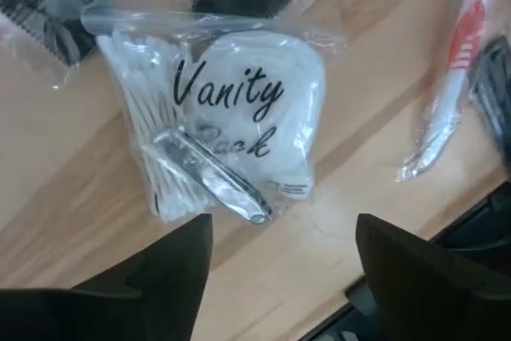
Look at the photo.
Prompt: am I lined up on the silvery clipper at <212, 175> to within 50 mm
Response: Yes

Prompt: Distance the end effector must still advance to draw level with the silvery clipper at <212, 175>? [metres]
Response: 0.043 m

